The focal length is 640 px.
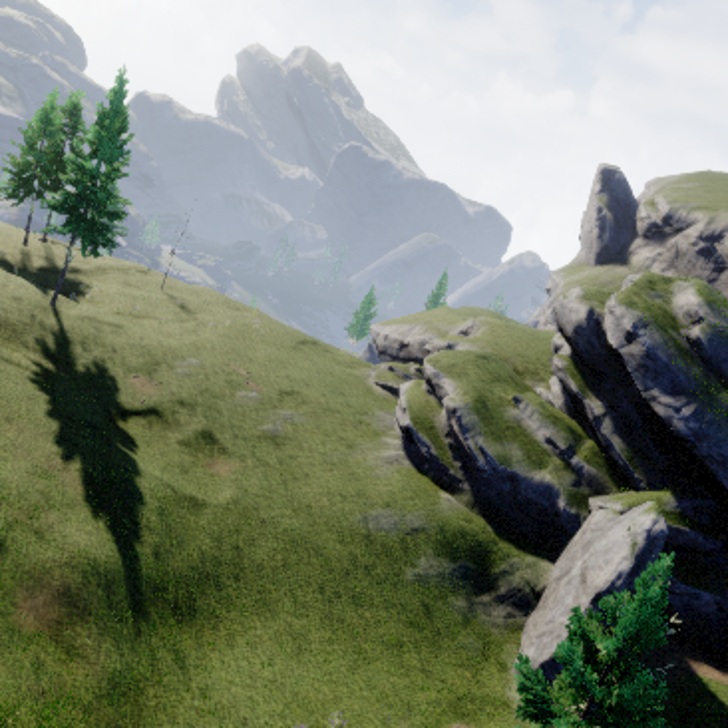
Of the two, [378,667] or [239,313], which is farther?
[239,313]

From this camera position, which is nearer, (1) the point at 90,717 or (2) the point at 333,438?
(1) the point at 90,717

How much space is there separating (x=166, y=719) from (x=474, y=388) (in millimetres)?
25449

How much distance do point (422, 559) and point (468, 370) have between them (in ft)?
45.8

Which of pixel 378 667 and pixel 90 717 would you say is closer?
pixel 90 717

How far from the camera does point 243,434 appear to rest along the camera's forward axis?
37.2 meters

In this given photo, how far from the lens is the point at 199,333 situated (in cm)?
4809

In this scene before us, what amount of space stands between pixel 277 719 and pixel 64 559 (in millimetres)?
9284

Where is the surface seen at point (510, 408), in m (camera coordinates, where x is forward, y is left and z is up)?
(39.14, -8.64, -2.61)

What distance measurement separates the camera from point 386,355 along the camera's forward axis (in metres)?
62.3

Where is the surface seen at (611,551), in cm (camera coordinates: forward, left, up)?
(2787, -1024, -780)

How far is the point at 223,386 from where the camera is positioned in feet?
134

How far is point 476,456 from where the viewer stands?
36.5 meters

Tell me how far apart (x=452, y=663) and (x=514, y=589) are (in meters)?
5.80

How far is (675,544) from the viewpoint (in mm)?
32336

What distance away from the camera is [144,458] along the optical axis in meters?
30.7

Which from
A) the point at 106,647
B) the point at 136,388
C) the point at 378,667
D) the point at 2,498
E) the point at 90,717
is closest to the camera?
the point at 90,717

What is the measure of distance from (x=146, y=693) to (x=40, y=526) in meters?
7.05

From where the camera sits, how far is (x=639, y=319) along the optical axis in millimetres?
35105

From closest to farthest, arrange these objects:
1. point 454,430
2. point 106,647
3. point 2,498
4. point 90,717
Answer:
point 90,717 < point 106,647 < point 2,498 < point 454,430

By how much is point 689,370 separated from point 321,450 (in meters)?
20.0

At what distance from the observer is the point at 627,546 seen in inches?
1088

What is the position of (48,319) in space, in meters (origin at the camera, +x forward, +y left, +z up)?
(37.63, 19.40, 2.77)
